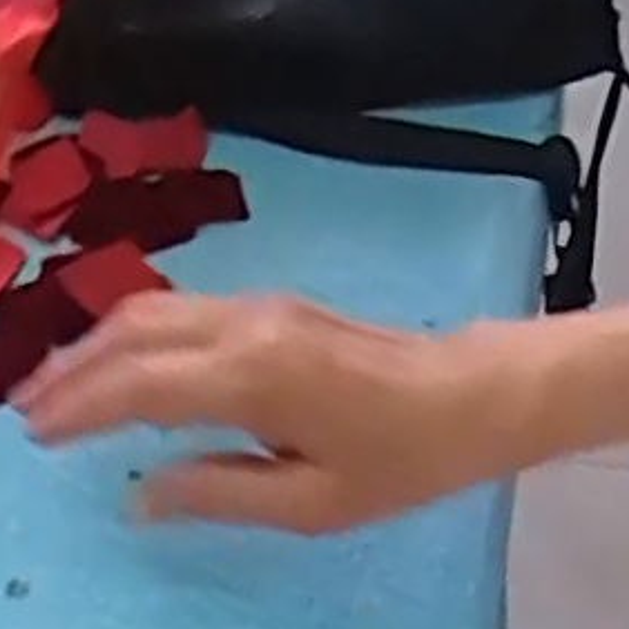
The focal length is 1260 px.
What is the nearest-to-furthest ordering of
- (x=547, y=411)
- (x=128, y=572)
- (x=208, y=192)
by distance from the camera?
(x=547, y=411) → (x=128, y=572) → (x=208, y=192)

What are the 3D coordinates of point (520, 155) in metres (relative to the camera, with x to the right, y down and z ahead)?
(0.099, -0.076, 0.596)

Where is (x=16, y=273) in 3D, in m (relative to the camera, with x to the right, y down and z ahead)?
(-0.130, -0.019, 0.558)

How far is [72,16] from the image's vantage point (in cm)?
59.2

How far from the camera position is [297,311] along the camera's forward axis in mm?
402

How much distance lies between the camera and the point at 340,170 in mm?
600

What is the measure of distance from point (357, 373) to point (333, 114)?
0.25m

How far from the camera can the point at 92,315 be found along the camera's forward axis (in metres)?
0.54

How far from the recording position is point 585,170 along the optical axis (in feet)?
2.04

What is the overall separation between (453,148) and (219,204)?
115 mm

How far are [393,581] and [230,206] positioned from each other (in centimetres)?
20.3

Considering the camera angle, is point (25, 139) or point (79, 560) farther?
point (25, 139)

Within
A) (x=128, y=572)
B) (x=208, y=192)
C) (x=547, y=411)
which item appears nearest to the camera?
(x=547, y=411)

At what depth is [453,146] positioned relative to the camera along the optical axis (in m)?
0.60

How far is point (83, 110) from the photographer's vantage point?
24.61 inches

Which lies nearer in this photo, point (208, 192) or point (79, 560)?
point (79, 560)

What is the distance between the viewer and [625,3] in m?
2.13

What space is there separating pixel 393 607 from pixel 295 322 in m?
0.13

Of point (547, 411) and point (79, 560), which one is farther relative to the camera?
point (79, 560)

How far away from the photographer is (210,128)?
0.61 meters

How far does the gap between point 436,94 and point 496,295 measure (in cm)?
13.9

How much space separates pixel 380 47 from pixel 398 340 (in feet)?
0.91

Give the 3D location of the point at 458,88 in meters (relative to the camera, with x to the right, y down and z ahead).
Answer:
(0.076, -0.119, 0.654)
